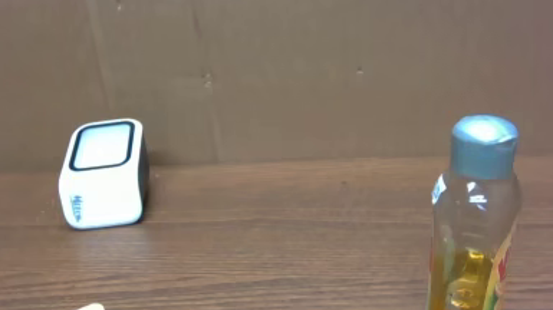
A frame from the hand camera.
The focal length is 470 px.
**Estimate depth: the point at <279, 65>.
Options: 592 mm | 356 mm | 984 mm | 214 mm**
592 mm

**Where along the depth axis is the point at <280, 141>, counting from the camera?
Options: 334 mm | 628 mm**
628 mm

**i need the depth for the point at <279, 279>
Options: 403 mm | 276 mm**
403 mm

**Which is at less depth: the point at <36, 297> or the point at <194, 155>?
Options: the point at <36, 297> | the point at <194, 155>**
the point at <36, 297>

**Between the point at <280, 141> and the point at <36, 297>, what's the distance?
Options: 353 mm | 702 mm**
353 mm

